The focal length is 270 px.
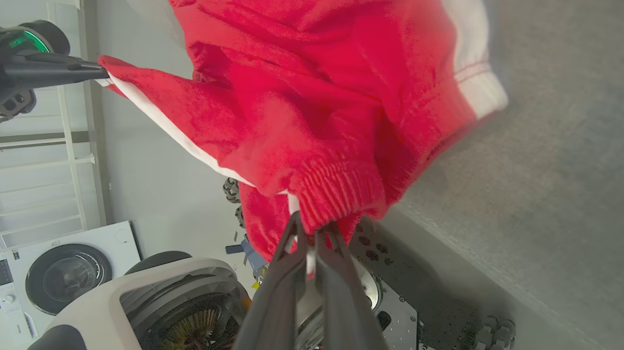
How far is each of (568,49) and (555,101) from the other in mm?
17

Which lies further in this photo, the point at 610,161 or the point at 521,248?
the point at 521,248

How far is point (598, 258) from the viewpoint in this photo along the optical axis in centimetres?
9.8

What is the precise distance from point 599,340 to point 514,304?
0.099ft

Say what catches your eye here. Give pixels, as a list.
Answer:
- gathered waistband [336,192]
- washing machine [63,272]

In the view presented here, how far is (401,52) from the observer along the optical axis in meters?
0.113

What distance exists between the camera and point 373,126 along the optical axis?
0.123 metres

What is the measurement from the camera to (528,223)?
111 millimetres

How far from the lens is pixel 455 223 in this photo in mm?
134

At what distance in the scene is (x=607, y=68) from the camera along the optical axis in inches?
3.22

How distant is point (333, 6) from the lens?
120 mm

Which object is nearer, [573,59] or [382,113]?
[573,59]

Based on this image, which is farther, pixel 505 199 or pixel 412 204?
pixel 412 204

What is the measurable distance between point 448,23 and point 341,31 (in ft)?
0.152

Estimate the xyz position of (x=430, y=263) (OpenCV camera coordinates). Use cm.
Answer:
(6.5, 4.9, 15.2)

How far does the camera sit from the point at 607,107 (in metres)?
0.085

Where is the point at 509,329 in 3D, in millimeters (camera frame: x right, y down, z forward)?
(93, 73, 129)

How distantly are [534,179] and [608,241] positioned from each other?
1.23 inches
